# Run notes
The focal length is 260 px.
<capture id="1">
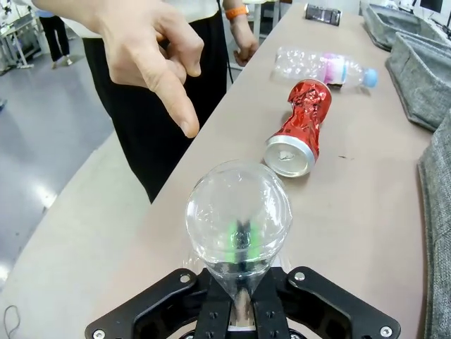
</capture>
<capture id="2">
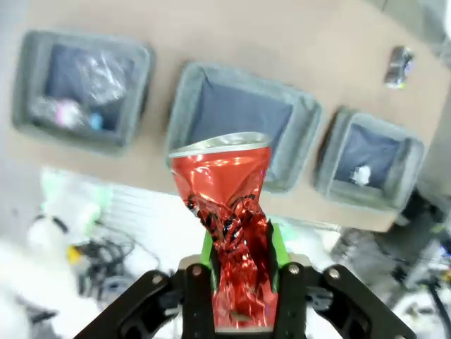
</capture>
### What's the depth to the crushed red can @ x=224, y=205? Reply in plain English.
Approximately 12.0 centimeters.

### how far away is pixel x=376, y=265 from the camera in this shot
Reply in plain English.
It's 220.9 centimeters away.

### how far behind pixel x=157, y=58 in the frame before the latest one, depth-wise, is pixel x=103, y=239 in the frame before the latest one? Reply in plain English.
By about 100.3 centimeters.

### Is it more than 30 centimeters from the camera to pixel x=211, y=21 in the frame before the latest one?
Yes.

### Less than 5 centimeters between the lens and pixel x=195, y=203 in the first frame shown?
No.

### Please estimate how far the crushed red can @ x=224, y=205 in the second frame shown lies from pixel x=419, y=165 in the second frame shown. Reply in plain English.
Looks like 69.6 centimeters.

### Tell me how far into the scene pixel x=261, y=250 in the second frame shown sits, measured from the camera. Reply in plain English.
Close to 13.1 centimeters.

